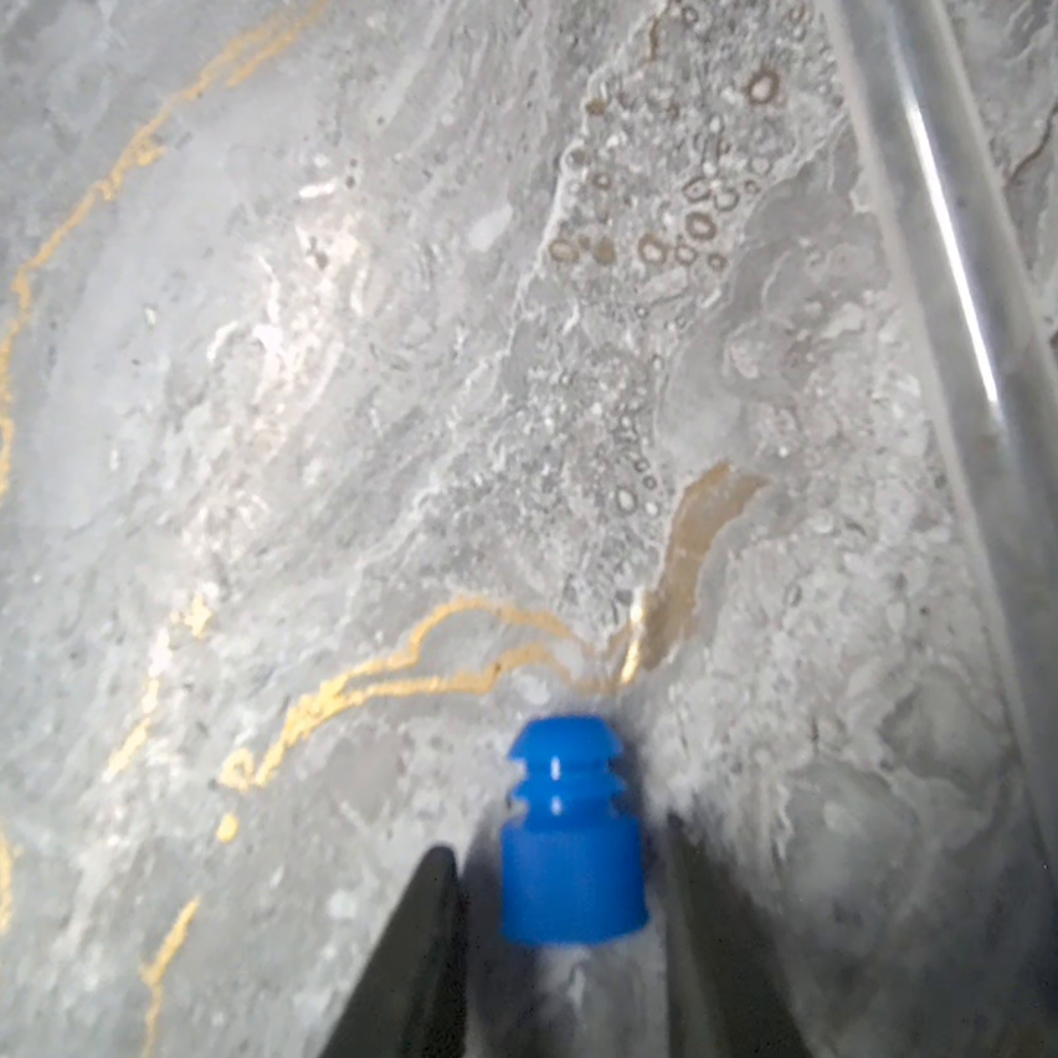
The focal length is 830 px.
[request] open gripper how much for the blue stopper @ (571, 858)? Give it in inches.
[reply] 0.6 in
[request] Between the blue stopper @ (571, 858) and the test tube @ (958, 316), how far is it? Give it in inches.
[reply] 3.1 in
[request] How far away from the viewer does the blue stopper @ (571, 858) sit? Give it in inches.
[reply] 3.6 in
